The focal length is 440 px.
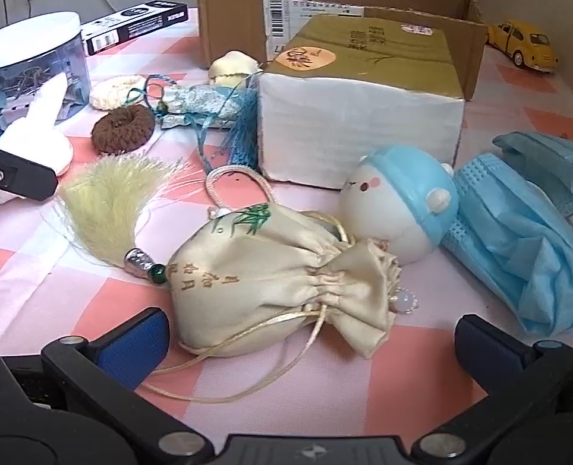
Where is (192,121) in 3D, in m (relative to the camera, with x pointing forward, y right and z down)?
(0.269, -0.060, -0.069)

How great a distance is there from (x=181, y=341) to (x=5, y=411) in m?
0.090

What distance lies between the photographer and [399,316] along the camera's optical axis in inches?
6.36

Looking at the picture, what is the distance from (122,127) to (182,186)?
61 mm

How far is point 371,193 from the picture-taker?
16.0 centimetres

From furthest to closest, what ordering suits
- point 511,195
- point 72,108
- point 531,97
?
1. point 531,97
2. point 72,108
3. point 511,195

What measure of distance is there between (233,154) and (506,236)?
0.151 m

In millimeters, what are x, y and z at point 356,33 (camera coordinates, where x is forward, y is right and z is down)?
(241, 41, -117)

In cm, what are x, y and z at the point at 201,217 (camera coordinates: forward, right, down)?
(21.0, -4.1, -0.7)

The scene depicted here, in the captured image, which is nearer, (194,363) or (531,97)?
(194,363)

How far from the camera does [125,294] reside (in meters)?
0.172

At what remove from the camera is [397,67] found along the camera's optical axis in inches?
7.81

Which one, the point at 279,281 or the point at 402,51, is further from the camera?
the point at 402,51

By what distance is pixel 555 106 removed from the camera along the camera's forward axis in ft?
1.046

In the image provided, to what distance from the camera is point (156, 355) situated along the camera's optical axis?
13.0cm

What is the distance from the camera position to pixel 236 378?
0.470ft

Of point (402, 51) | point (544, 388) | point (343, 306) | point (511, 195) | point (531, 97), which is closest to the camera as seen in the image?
point (544, 388)

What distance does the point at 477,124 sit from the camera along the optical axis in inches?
11.12

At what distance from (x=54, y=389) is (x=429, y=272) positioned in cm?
14.8

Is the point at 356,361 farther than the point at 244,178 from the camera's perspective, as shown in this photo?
No

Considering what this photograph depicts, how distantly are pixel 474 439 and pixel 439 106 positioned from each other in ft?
0.517

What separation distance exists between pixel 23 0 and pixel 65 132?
5.199 ft

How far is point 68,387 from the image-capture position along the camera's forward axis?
7.3cm
